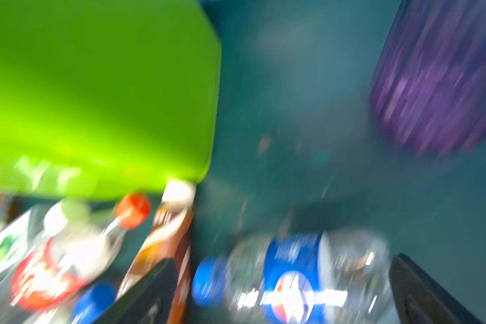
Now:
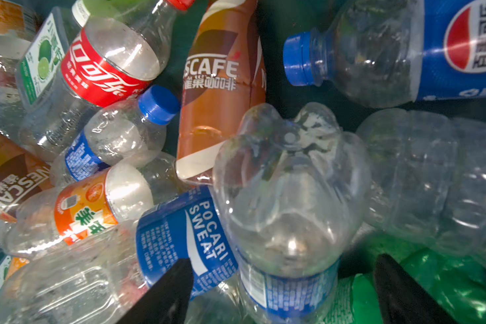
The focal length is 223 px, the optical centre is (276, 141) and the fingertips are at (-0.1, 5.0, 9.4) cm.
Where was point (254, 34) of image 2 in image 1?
[184, 247]
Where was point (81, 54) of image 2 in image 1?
[38, 264]
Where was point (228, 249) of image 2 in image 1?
out of view
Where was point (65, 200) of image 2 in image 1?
out of view
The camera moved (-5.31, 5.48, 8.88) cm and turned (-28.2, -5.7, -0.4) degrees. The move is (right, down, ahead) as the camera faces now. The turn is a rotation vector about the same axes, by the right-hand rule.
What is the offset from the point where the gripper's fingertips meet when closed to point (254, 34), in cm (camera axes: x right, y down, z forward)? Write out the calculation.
Match in image 1: (184, 247)
Lens distortion: small, but non-square pixels can throw off triangulation
Depth ≈ 15.4 cm
Right of the camera ≈ -1.5 cm
Down from the camera ≈ -6.9 cm
From the fingertips = (right, down, depth) - fingertips = (-1.5, -6.9, 15.4) - (-0.1, 5.0, 9.4) = (-1.4, -11.9, 6.0) cm
Between the fingers? no
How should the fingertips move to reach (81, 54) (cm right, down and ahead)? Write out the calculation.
Match in image 1: (38, 264)
Lens distortion: small, but non-square pixels can throw off triangulation
Depth ≈ 17.8 cm
Right of the camera ≈ -15.7 cm
Down from the camera ≈ -6.5 cm
From the fingertips = (right, down, depth) - fingertips = (-15.7, -6.5, 17.8) - (-0.1, 5.0, 9.4) = (-15.6, -11.5, 8.4) cm
Between the fingers? no
